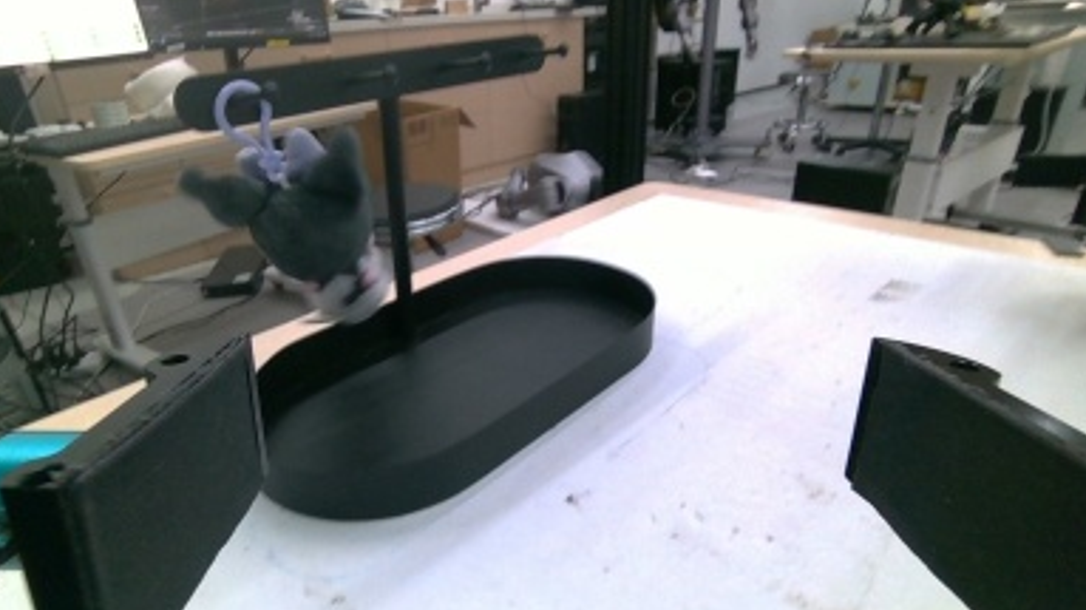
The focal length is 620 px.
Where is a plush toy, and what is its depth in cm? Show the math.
Position in the image: (296, 194)
Endpoints: (267, 254), (359, 150)
Span in pixels = sqrt((359 - 267)**2 + (254 - 150)**2) = 139 px
Actual span ~ 7.6 cm
Depth = focal length * actual span / span in pixels = 620 * 7.6 / 139 = 33.9 cm
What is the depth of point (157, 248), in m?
1.704
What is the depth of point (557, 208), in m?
2.535
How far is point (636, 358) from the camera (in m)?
0.395
